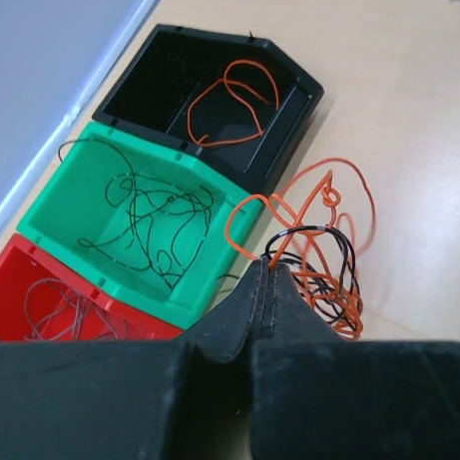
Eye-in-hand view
| the green plastic bin at pixel column 125, row 193 physical width (m) | 0.118 |
| the black bin at pixel column 178, row 65–the green plastic bin at pixel column 125, row 193 distance (m) | 0.148 |
